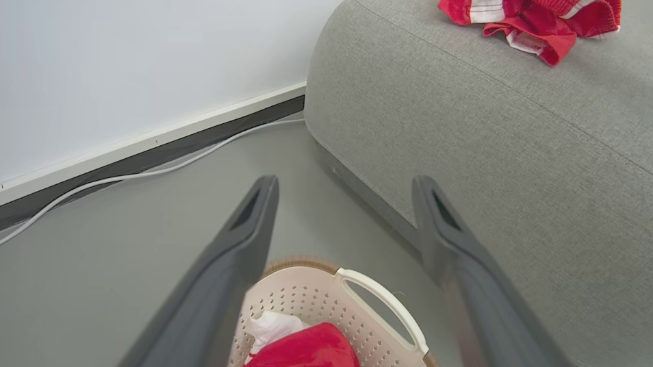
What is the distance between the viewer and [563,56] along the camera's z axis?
297mm

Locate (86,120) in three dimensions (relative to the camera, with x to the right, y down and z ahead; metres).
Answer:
(-0.313, -0.082, 0.433)

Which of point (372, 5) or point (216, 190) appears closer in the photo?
point (372, 5)

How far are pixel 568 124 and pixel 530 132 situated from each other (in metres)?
0.030

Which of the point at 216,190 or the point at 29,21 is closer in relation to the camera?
the point at 29,21

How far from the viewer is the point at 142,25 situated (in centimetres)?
40.4

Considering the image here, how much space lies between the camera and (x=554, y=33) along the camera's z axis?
30.5 centimetres

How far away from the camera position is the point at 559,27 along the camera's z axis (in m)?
0.303

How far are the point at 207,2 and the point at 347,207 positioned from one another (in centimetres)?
36.5

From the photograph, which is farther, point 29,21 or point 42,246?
point 42,246

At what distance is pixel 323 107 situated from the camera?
18.51 inches

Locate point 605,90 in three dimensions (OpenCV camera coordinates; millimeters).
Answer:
(254, -85, 288)

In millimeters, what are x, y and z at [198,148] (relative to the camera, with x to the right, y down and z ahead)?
(-217, -60, 575)

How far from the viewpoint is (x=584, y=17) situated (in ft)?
1.076

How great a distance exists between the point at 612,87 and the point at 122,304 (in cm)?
56.8

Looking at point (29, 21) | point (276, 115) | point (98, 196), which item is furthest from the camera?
point (276, 115)

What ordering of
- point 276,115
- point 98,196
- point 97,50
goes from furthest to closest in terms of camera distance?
point 276,115, point 98,196, point 97,50

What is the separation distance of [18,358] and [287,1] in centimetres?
57.0

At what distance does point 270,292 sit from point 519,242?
0.834ft

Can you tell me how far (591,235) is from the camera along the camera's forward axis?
0.278m

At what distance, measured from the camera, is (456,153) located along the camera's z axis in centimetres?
34.1

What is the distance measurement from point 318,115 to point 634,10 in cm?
44.7

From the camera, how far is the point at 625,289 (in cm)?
27.2
